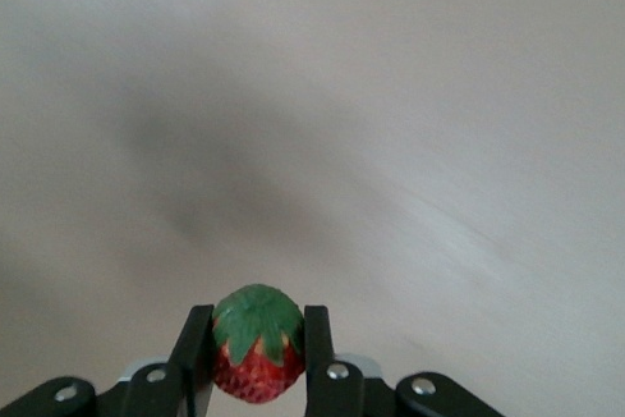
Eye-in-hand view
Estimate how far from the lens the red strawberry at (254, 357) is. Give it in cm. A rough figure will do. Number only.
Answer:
14
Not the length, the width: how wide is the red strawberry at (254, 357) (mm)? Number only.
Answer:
25
